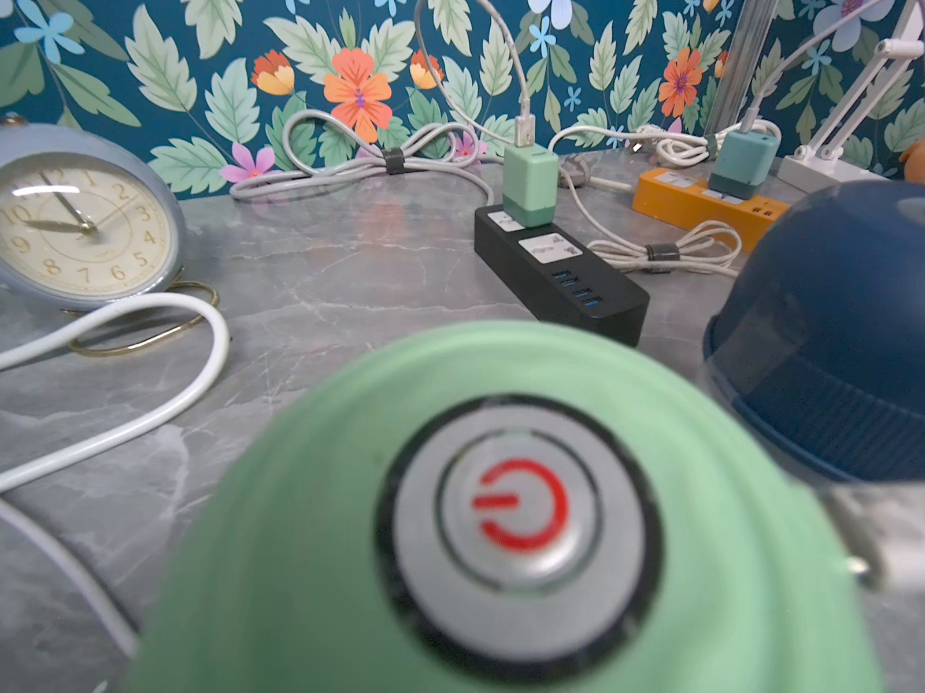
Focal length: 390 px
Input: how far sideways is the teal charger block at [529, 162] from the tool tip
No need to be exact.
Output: 1 centimeter right.
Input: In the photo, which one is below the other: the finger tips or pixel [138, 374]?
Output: The finger tips appear below pixel [138, 374] in the photo.
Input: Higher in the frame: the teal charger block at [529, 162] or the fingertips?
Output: In the frame, the teal charger block at [529, 162] appears higher than the fingertips.
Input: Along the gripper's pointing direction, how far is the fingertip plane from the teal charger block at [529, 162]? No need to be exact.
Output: Approximately 23 centimeters.
